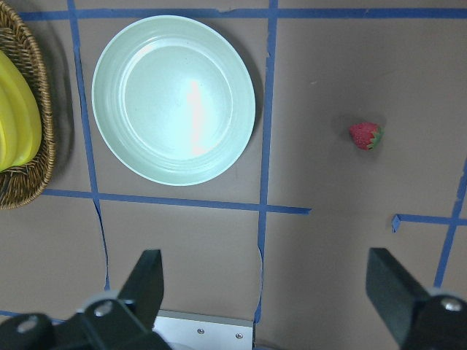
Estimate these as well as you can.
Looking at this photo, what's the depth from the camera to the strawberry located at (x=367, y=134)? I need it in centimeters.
37.5 cm
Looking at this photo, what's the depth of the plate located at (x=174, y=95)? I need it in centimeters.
41.0 cm
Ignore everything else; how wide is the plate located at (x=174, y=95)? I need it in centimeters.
19.4 cm
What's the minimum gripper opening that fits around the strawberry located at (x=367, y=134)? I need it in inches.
1.2 in
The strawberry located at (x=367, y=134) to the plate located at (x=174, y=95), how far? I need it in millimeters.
228 mm
